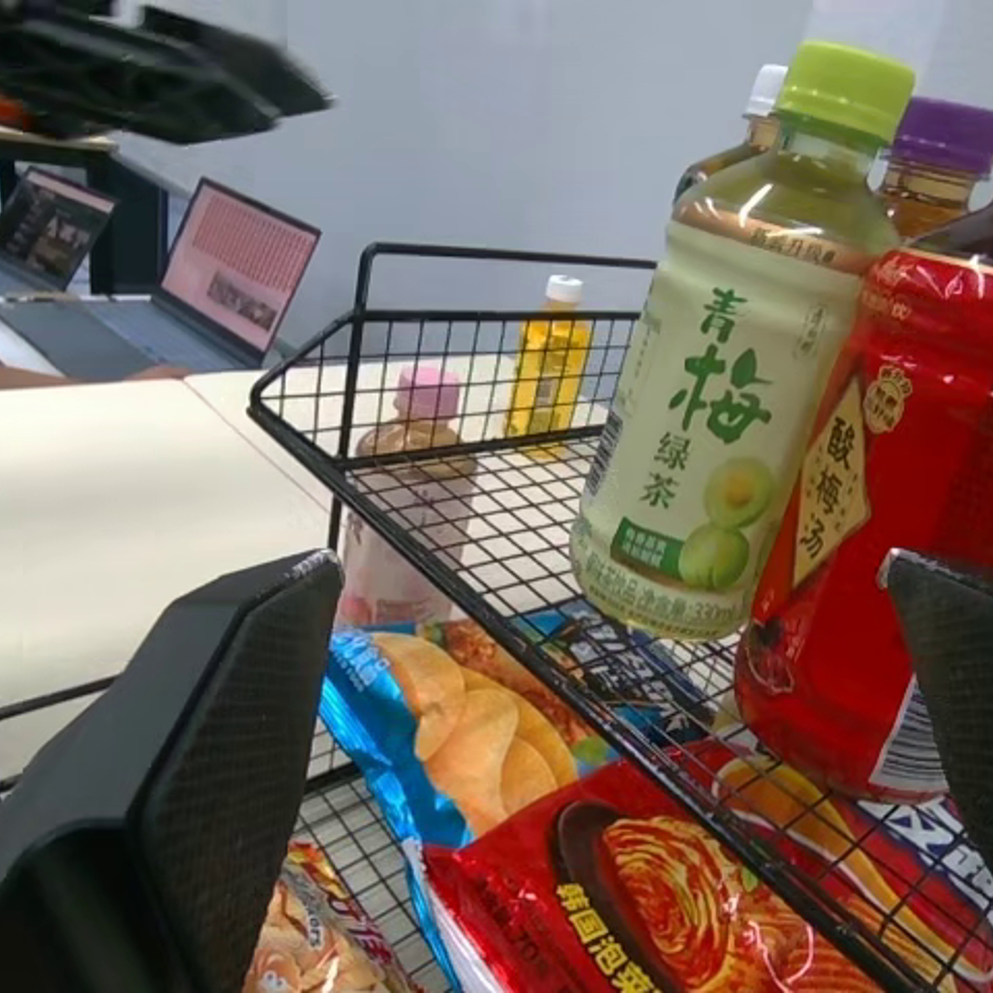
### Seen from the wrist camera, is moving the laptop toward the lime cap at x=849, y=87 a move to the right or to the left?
right

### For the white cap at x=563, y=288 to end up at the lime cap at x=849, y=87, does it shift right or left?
right

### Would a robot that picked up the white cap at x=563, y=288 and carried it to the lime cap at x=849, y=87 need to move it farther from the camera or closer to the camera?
closer

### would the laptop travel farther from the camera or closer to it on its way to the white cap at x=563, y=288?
closer

